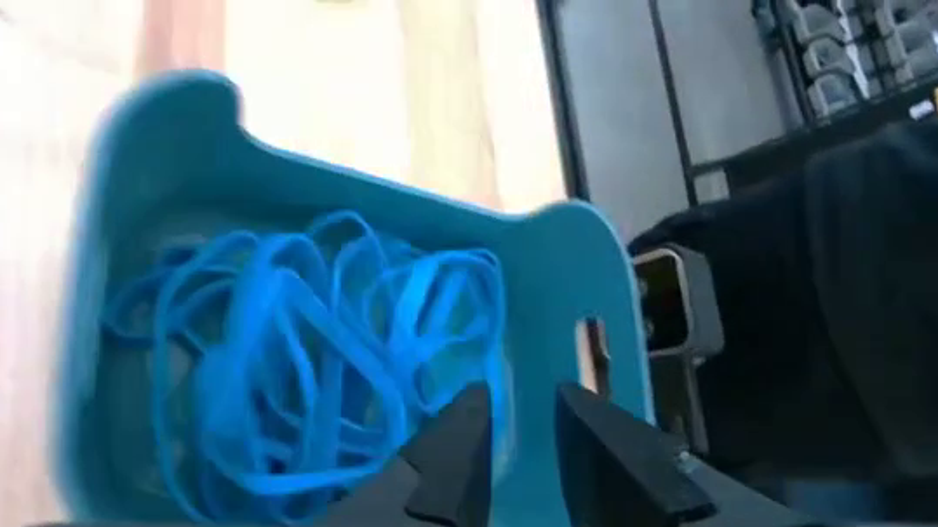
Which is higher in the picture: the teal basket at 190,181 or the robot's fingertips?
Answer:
the teal basket at 190,181
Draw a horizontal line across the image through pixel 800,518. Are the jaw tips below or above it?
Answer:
above
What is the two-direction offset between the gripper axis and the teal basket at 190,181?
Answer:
left by 84 millimeters and up by 39 millimeters
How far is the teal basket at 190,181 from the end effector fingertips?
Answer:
roughly 108 millimeters
